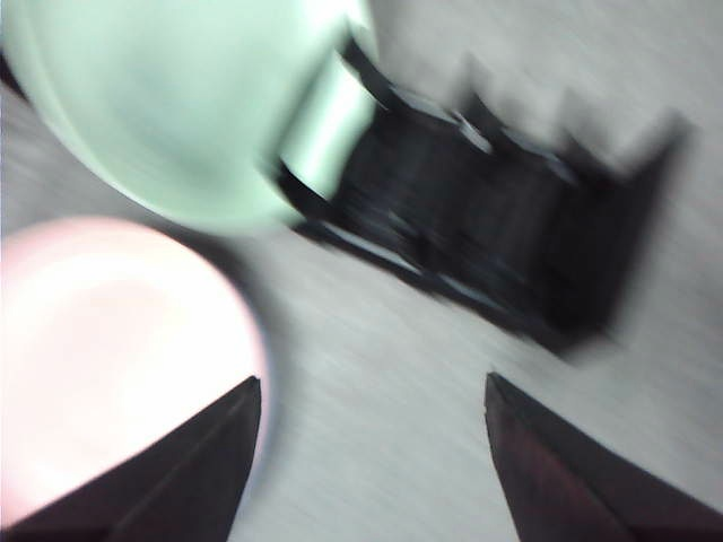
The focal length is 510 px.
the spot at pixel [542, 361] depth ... 30 cm
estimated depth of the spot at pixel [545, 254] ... 29 cm
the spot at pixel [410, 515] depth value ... 28 cm
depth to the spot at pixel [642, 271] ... 31 cm
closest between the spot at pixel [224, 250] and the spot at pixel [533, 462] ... The spot at pixel [533, 462]
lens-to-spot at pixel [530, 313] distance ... 28 cm
